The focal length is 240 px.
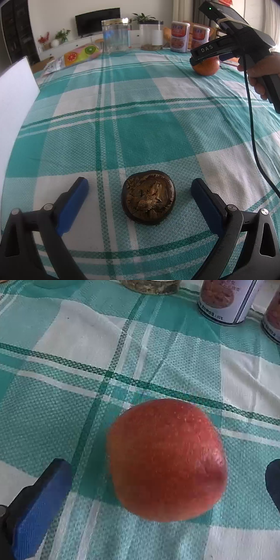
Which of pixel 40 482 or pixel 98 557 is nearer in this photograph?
pixel 40 482

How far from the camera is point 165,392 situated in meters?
0.188

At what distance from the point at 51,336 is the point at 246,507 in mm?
222

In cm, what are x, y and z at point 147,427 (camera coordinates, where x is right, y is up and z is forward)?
(0.3, -0.3, 10.5)

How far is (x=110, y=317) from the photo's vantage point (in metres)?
0.226

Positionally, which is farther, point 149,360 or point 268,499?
point 149,360

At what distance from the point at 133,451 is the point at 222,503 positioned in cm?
8.6

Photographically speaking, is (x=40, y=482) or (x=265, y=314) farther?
(x=265, y=314)

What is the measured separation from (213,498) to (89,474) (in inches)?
3.21

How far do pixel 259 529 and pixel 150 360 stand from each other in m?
0.162

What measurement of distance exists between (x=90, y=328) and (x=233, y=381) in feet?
0.476

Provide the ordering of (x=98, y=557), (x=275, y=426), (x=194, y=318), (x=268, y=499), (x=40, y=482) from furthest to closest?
(x=194, y=318) → (x=275, y=426) → (x=268, y=499) → (x=98, y=557) → (x=40, y=482)

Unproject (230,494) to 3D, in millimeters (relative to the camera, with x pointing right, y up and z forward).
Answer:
(62, -54, 153)

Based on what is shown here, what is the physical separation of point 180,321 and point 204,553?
0.218 m

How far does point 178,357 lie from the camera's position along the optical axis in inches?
8.20

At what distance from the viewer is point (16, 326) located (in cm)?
20.9

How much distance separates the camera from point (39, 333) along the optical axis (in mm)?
207

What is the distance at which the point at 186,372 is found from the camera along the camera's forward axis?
0.659 feet

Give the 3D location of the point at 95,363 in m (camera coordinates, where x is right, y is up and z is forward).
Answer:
(-0.038, 0.047, 0.194)

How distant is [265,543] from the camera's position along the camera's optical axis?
0.135 meters

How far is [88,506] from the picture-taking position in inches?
5.59

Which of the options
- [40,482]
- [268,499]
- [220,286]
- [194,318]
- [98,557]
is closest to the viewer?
[40,482]

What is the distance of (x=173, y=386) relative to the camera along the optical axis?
19.1cm
